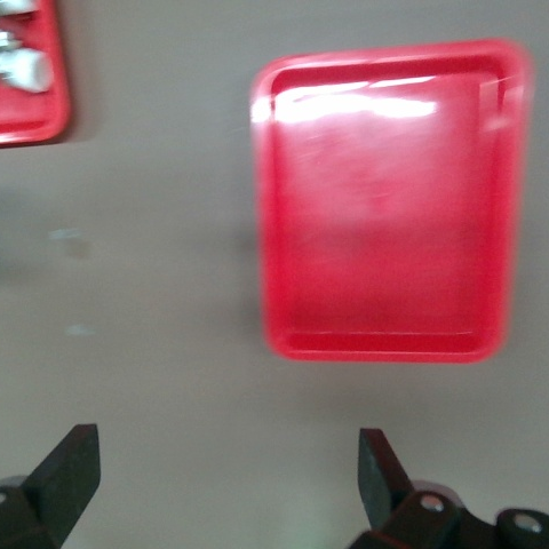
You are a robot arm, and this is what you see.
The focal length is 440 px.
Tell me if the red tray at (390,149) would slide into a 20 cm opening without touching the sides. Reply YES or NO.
NO

